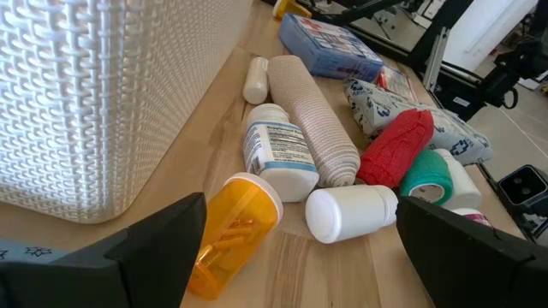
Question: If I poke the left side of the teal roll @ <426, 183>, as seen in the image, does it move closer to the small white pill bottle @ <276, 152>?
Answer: No

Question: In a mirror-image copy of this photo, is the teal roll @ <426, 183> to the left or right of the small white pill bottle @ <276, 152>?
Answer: Left

